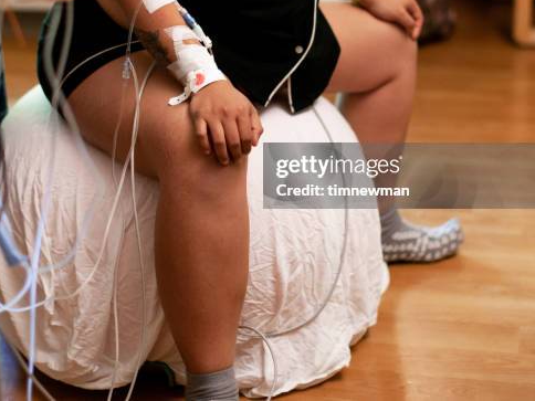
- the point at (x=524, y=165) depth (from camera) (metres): 4.0
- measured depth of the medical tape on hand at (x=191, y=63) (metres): 3.0
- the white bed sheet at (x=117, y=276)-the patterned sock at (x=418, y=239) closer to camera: white bed sheet
